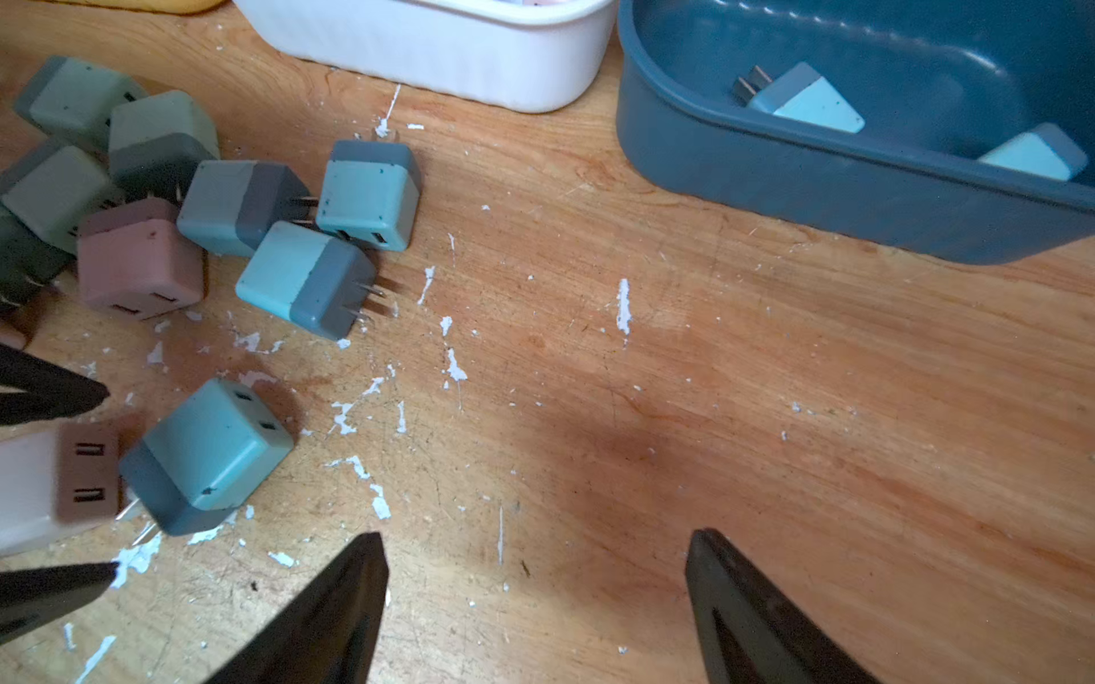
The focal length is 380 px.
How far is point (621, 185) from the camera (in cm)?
21.9
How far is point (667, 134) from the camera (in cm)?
17.2
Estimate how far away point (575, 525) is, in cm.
16.8
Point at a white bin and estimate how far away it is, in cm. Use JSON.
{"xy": [426, 53], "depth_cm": 20.6}
